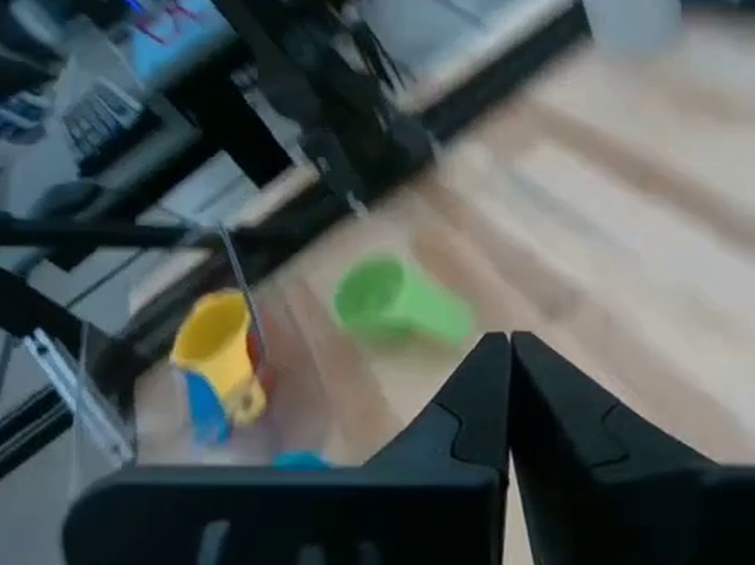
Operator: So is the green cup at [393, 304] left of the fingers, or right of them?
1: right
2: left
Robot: 2
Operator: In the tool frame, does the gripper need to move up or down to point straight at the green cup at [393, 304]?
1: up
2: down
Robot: 2
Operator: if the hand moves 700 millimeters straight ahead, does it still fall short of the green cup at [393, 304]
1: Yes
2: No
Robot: 2
